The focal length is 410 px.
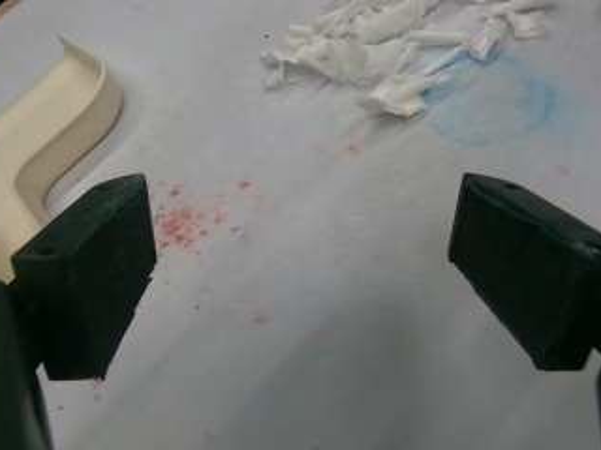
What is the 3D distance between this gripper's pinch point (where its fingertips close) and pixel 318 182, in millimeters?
51

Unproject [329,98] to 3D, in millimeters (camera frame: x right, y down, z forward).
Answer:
(12, -55, 179)

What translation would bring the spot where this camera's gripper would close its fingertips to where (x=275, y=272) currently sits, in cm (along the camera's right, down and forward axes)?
(-0.9, 2.1, 3.4)

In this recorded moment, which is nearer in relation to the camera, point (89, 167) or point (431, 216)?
point (431, 216)

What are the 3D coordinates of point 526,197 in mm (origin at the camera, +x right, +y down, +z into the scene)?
(47, -6, 87)

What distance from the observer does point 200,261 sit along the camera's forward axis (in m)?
0.153

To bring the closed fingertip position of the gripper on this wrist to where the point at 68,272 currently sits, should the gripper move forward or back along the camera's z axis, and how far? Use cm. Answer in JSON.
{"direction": "back", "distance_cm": 4.0}

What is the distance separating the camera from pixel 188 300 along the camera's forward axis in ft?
0.478

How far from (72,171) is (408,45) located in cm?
17.1

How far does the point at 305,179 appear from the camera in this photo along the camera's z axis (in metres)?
0.160

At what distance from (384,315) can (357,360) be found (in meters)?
0.016

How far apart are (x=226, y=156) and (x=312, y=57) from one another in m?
0.059

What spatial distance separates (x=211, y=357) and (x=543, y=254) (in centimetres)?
10.1

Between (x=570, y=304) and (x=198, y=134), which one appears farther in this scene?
(x=198, y=134)

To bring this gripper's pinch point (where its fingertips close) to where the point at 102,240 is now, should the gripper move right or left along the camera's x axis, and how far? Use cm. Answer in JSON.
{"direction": "left", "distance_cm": 3.9}

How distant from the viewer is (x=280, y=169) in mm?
166

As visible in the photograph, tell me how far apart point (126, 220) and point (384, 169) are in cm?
9.6

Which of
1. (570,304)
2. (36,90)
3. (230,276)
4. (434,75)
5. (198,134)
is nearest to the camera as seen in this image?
(570,304)

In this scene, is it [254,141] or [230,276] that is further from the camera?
[254,141]

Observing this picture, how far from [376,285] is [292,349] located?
0.033 m

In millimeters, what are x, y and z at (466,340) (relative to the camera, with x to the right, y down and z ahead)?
(46, 32, 116)

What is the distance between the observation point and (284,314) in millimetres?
134

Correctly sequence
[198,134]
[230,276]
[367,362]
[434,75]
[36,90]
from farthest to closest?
1. [36,90]
2. [198,134]
3. [434,75]
4. [230,276]
5. [367,362]

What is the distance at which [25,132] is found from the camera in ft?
0.751

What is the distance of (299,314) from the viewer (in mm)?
132

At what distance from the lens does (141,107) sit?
0.698 feet

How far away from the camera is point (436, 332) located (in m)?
0.119
